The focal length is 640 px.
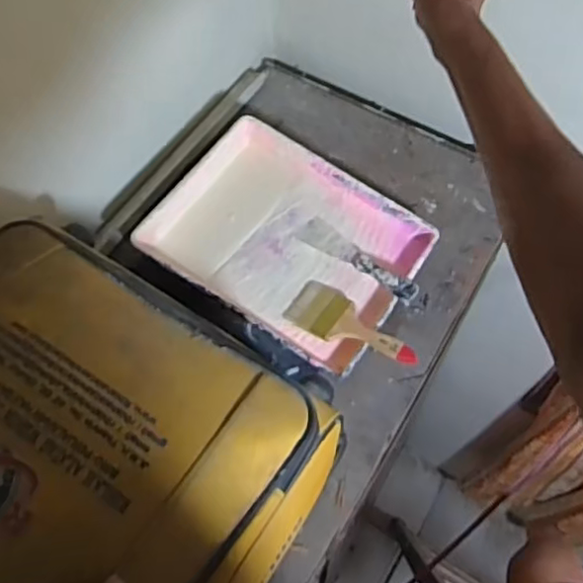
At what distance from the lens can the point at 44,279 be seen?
25.63 inches

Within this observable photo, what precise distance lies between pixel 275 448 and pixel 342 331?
31.2 cm

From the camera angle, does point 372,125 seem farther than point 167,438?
Yes

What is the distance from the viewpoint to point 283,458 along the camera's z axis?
1.912 feet

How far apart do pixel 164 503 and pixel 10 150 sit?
48.0 cm

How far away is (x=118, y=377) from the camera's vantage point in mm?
592

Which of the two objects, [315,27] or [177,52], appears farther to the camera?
[315,27]

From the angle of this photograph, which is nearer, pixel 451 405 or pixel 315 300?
pixel 315 300

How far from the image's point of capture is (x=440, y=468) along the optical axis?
2.604 meters

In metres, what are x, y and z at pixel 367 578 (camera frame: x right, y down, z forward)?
(0.272, 1.032, 2.310)

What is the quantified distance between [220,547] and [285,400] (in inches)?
5.46

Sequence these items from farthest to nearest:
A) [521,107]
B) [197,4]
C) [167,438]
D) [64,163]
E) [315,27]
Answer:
[315,27]
[197,4]
[64,163]
[167,438]
[521,107]

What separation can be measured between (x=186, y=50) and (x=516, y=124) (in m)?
0.749

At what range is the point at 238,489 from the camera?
0.570 metres

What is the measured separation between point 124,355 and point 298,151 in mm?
501

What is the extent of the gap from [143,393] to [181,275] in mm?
326

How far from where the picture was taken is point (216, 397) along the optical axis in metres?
0.594

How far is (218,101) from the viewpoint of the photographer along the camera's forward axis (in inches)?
43.61

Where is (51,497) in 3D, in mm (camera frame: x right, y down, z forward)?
(-198, 170, 535)

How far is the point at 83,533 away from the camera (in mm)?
525

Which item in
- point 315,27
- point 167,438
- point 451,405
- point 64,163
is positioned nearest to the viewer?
point 167,438

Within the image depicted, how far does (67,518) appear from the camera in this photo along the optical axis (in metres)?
0.527

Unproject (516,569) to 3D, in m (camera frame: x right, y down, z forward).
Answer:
(0.269, 0.332, 0.763)
